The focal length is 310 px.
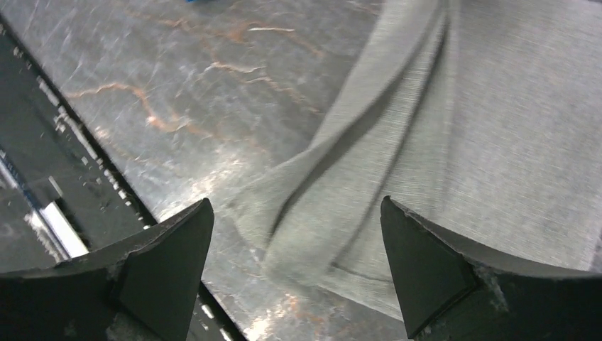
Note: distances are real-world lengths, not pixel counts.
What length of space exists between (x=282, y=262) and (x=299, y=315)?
0.039 m

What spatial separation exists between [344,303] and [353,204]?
2.70 inches

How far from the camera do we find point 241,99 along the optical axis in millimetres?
232

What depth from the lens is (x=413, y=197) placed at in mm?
207

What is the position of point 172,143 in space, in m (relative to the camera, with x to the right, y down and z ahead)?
(-0.097, -0.022, 0.233)

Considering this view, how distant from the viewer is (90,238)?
0.755 ft

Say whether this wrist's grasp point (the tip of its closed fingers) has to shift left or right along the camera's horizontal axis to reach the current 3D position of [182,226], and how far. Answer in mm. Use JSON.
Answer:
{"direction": "left", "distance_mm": 40}

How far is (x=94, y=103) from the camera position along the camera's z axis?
242 mm

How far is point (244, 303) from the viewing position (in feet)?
0.710

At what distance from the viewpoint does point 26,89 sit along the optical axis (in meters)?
0.247

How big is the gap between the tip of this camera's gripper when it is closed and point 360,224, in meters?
0.076

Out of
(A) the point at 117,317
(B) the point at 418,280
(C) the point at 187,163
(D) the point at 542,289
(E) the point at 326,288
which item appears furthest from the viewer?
(C) the point at 187,163

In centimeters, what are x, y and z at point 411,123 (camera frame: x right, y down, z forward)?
(7.6, -3.3, 20.8)

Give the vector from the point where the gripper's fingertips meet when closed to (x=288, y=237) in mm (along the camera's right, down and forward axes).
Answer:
(-6, 29, 65)

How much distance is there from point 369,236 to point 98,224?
0.201m

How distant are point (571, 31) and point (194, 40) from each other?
0.277 m

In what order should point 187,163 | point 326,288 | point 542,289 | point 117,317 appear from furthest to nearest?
point 187,163
point 326,288
point 117,317
point 542,289

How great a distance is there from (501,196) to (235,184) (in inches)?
7.38

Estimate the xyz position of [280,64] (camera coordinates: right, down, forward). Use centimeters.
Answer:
(-1.4, -8.1, 23.3)

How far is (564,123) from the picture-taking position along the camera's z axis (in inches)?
8.31

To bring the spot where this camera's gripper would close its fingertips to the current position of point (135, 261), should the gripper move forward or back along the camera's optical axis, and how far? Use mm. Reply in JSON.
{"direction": "back", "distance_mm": 70}

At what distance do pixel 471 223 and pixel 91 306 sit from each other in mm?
218

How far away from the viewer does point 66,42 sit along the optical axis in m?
0.250

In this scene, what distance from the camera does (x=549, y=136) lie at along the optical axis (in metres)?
0.211

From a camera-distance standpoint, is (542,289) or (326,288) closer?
(542,289)

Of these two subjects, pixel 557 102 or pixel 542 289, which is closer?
pixel 542 289

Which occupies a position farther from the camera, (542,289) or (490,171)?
(490,171)
